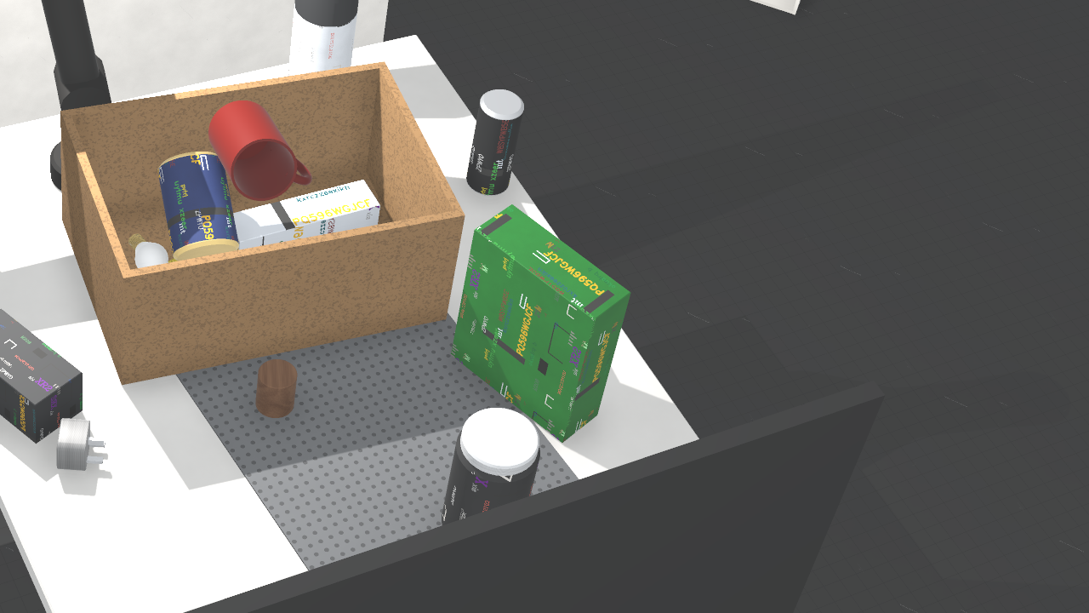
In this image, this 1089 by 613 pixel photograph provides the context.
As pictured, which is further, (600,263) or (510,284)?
(600,263)

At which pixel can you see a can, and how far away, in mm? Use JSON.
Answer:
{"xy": [494, 142], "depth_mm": 2517}

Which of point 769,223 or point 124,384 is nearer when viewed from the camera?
point 124,384

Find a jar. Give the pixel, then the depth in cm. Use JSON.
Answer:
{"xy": [491, 463], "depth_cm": 210.7}

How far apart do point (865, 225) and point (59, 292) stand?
1.857m

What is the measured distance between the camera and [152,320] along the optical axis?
2.236m

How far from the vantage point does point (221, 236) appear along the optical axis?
232.8 centimetres

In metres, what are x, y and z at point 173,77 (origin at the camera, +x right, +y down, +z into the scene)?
(-0.484, -0.299, 2.760)

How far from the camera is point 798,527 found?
85.12 inches

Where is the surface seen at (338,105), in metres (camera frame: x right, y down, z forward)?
(-0.241, -0.235, 2.471)

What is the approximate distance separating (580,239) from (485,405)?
4.494 ft

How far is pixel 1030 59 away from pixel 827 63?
17.29 inches

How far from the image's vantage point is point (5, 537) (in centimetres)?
309.1

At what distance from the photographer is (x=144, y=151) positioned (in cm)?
240.3

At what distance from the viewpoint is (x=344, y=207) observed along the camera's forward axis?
2470 mm

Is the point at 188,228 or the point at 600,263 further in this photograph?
the point at 600,263

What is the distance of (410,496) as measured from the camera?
88.65 inches

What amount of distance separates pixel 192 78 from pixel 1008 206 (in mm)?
1767

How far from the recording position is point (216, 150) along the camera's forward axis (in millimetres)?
2328
